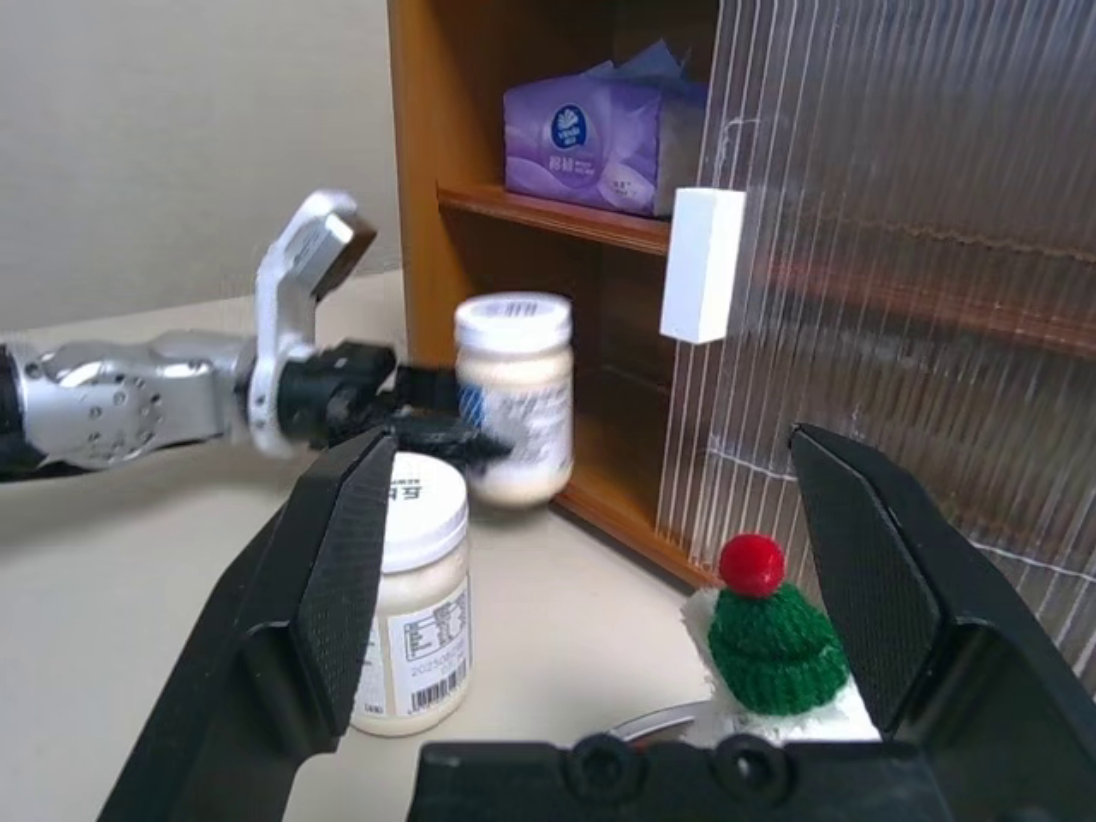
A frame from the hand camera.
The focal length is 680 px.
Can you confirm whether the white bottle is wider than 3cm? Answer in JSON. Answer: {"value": true}
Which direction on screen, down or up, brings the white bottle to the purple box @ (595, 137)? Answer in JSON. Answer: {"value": "up"}
